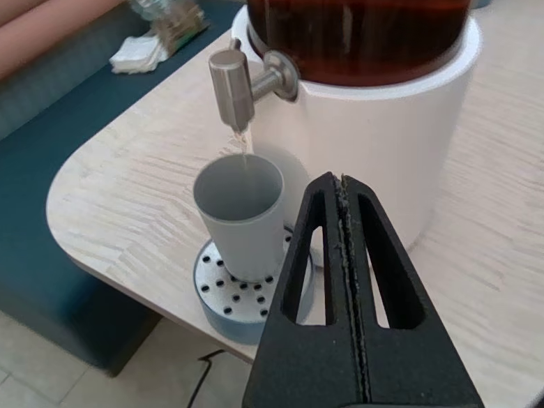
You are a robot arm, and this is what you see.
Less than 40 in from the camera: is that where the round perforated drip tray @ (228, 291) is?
Yes
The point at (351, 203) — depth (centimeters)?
Approximately 10.8 cm
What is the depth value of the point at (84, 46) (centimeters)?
Approximately 133.1 cm
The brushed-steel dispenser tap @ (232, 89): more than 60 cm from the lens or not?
No
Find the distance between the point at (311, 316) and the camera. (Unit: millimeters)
Approximately 450 mm
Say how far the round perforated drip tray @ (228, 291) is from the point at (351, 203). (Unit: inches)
Approximately 13.6 in
